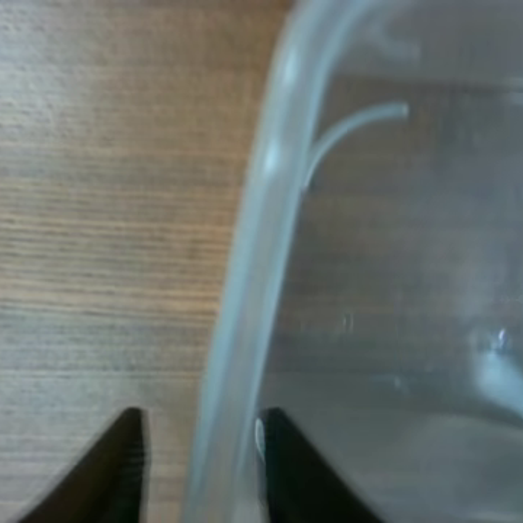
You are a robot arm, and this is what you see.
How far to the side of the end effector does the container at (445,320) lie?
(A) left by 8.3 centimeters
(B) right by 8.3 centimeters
(B) right by 8.3 centimeters
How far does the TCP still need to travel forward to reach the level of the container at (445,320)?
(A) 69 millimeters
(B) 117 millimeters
(A) 69 millimeters
